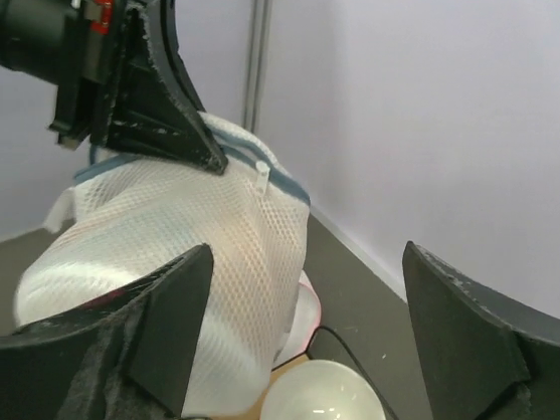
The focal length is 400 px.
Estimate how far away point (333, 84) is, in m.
0.75
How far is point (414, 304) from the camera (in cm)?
13.3
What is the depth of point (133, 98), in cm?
23.7
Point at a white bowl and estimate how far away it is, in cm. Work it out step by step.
Position in the image: (321, 399)
Edges: (265, 398), (377, 398)
Apparent size = 377 − 265 = 112 px
Physical size ≈ 10.8 cm
Distance from the camera = focal length × physical size ÷ apparent size = 400 × 10.8 ÷ 112 = 38.6 cm
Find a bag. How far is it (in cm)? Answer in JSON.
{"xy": [142, 210], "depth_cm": 23.8}
